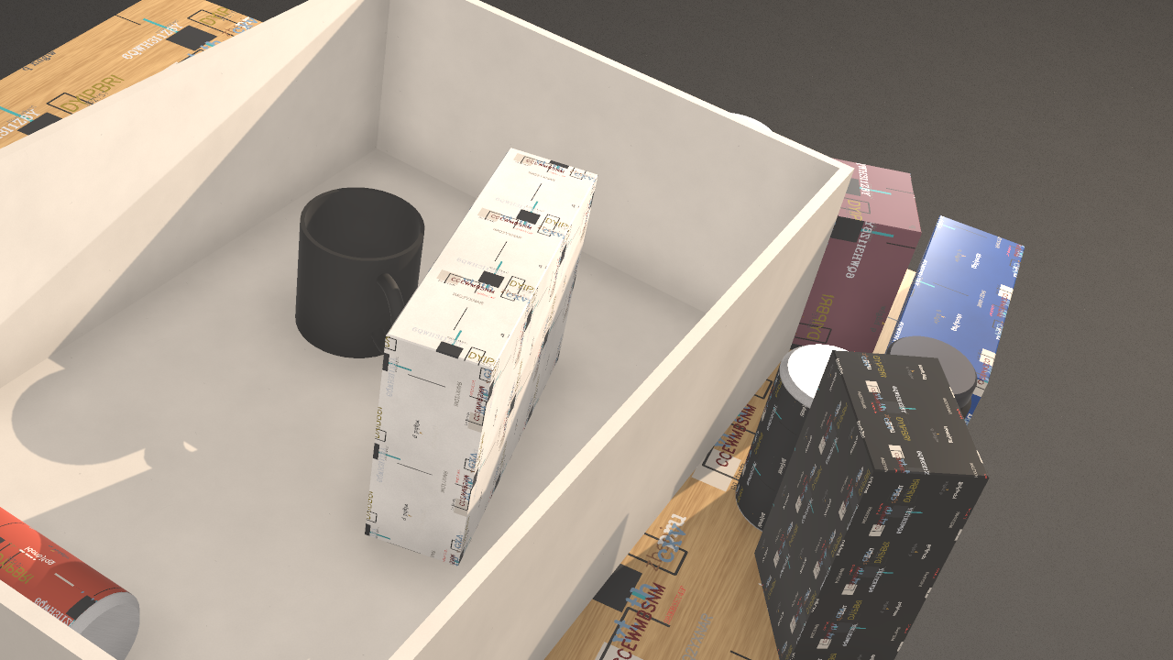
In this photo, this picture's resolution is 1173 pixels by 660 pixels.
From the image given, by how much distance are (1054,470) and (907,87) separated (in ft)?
4.022

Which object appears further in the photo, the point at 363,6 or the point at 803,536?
the point at 363,6

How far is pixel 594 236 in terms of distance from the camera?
3.569 feet

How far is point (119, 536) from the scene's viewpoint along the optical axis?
805 mm

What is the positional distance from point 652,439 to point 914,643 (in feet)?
4.046

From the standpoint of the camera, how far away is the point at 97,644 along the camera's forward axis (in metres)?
0.700

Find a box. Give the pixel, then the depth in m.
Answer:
(862, 261), 0.998 m

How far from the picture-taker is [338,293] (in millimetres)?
922

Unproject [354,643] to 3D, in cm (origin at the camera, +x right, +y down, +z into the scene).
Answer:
(-13.2, 17.8, 77.7)

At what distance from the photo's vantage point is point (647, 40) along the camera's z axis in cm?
310.1

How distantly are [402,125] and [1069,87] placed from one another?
2.571 m

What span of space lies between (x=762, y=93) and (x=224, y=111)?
2.184 meters

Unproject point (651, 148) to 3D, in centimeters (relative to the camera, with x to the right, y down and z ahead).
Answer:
(4.8, -13.5, 101.7)

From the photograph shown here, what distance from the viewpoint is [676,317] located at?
3.468 feet

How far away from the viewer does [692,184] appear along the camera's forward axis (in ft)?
3.328

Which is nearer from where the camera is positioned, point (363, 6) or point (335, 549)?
point (335, 549)

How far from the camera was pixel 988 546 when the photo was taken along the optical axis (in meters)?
2.051

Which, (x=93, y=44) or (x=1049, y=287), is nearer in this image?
(x=93, y=44)
